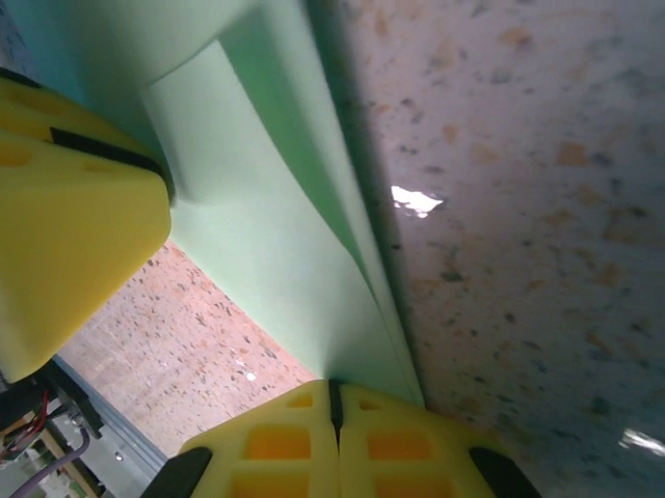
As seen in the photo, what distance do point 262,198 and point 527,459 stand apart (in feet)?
0.212

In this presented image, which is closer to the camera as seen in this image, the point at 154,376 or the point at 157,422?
the point at 154,376

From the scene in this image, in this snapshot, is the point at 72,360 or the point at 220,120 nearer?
the point at 220,120

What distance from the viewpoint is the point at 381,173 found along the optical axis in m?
0.058

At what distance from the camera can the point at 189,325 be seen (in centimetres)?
13.0

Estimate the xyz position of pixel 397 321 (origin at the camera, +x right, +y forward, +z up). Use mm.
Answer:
(11, 70, -12)

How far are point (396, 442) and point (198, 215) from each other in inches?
2.42

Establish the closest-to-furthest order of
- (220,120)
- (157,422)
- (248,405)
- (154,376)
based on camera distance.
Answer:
(220,120) → (248,405) → (154,376) → (157,422)

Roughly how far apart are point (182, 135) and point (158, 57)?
0.014 m

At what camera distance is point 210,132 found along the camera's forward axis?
0.075 metres

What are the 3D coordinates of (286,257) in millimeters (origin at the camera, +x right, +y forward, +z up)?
(-9, 80, -1)

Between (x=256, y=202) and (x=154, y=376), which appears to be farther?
(x=154, y=376)

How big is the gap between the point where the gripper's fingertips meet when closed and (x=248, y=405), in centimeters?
5.1

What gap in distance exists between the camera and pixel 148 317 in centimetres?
15.2

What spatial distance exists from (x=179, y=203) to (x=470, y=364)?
0.070 metres

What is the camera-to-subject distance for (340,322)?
80 mm

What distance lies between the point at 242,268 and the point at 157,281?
52 millimetres

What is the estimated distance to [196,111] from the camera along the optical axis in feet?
0.244

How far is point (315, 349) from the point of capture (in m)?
0.090

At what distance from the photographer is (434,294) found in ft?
0.207

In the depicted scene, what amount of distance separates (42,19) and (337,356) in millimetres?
100

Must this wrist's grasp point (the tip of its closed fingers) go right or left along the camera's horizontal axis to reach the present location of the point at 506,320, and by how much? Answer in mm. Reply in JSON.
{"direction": "right", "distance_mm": 23}

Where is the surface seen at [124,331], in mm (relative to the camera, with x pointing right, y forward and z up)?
(-94, 180, -35)

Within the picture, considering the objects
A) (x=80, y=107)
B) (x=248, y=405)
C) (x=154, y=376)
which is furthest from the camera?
(x=154, y=376)

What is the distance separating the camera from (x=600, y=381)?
53 millimetres

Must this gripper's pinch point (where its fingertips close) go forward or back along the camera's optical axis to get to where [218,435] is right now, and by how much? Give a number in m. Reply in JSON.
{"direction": "back", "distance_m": 0.026}

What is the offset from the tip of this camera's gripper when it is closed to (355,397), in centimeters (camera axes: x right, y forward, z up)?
(0.3, -1.3, 0.6)
